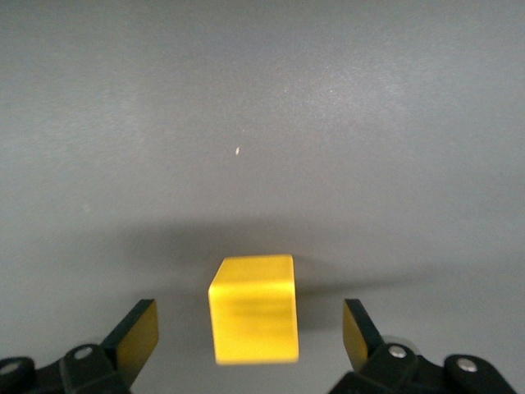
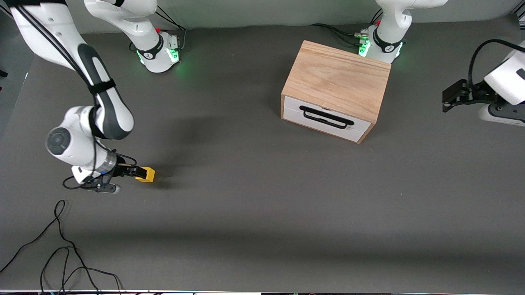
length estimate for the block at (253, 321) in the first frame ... 2.7 in
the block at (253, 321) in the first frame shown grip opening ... 1.9 in
